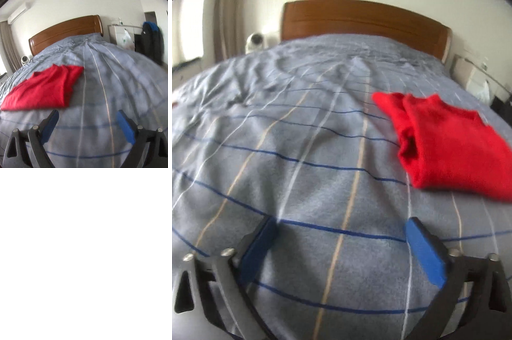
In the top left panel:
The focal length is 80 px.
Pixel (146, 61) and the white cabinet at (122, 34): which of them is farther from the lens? the white cabinet at (122, 34)
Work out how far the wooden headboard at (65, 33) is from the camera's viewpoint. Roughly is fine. 138 cm
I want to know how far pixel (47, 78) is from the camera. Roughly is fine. 26 cm
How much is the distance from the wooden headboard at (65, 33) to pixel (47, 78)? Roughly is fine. 154 cm
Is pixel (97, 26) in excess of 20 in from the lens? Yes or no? yes
